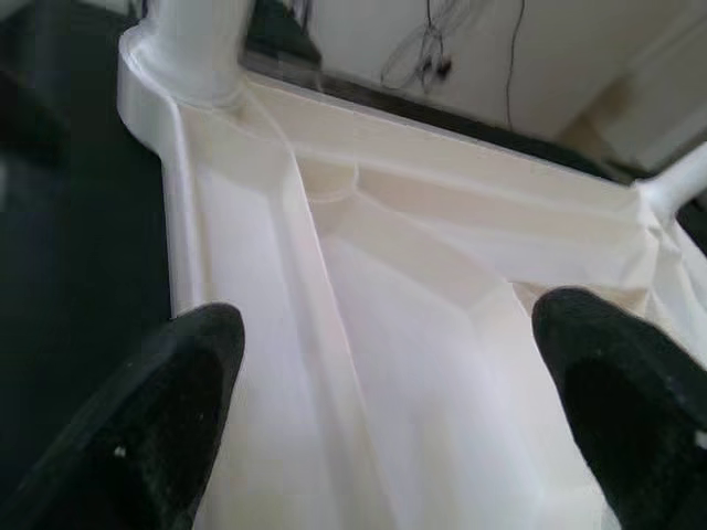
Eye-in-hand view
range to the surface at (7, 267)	13.4 cm
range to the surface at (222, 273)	15.3 cm
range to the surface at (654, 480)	6.3 cm
